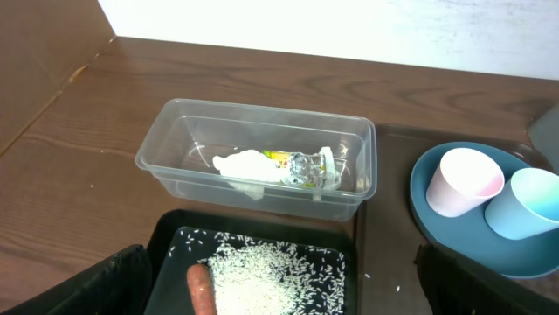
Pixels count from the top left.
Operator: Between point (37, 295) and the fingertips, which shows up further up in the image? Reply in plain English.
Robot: In the image, the fingertips appear further up.
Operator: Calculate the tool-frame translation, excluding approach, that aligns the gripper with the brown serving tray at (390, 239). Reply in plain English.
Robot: The alignment correction needed for the brown serving tray at (390, 239) in gripper coordinates is 16 centimetres to the right and 21 centimetres down.
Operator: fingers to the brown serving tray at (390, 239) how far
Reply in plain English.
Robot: Measured at the fingertips, my distance to the brown serving tray at (390, 239) is 35 centimetres.
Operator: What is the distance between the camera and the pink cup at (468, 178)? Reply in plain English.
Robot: Along the camera's viewing axis, the pink cup at (468, 178) is 38 centimetres out.
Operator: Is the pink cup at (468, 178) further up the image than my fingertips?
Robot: Yes.
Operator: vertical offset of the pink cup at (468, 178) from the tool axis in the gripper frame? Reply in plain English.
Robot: The gripper's vertical error to the pink cup at (468, 178), expressed in its own frame, is 12 centimetres down.
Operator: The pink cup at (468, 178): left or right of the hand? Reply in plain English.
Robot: Compared with the jaws, the pink cup at (468, 178) is off to the right.
